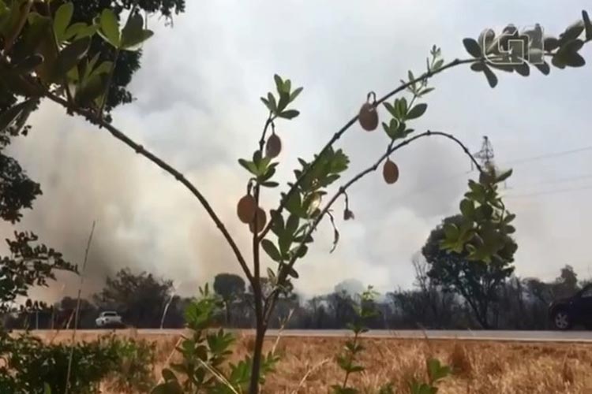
* **the hanging fruit at (369, 114) camera range:** 1.3 m
* **the leaf cluster at (482, 222) physical width:** 0.1 m
* **distance camera to the green leaf at (110, 27):** 1.2 m
